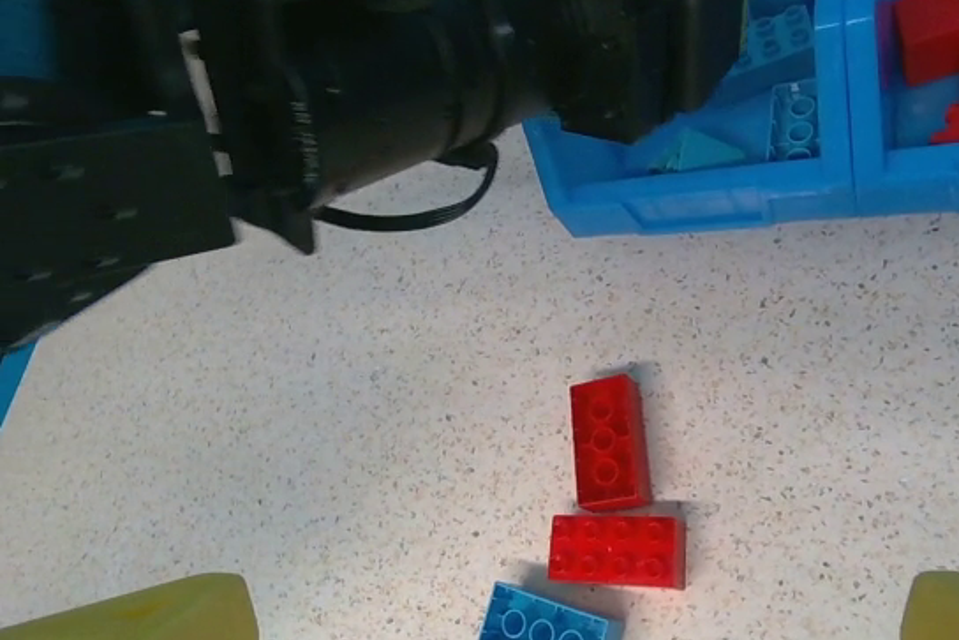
Input: Quick question: if the gripper goes left, does it move away from the blue brick located at <549, 633>?
Output: no
Input: Assess: does a 40 cm forward motion of the gripper take the fingertips past the blue brick located at <549, 633>?
Output: yes
